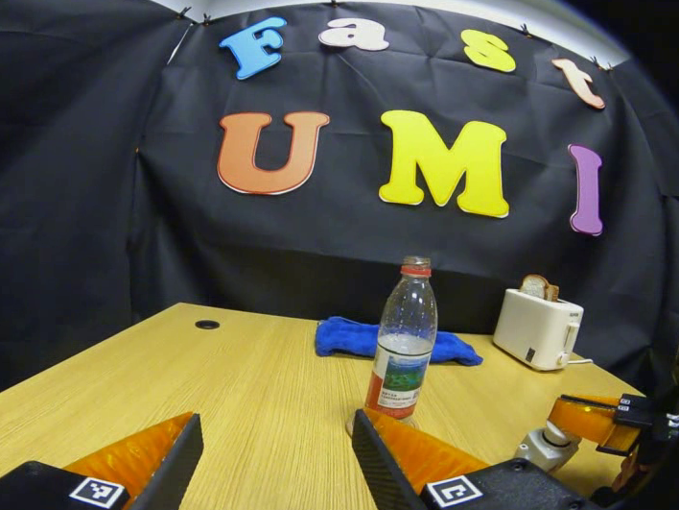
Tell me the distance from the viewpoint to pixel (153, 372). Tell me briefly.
The photo places pixel (153, 372) at a depth of 31.6 cm.
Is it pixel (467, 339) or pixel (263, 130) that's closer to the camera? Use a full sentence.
In the depth comparison of pixel (467, 339) and pixel (263, 130), the closer one is pixel (467, 339).
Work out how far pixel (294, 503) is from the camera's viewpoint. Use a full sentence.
In this image, the depth of pixel (294, 503) is roughly 15.4 cm.
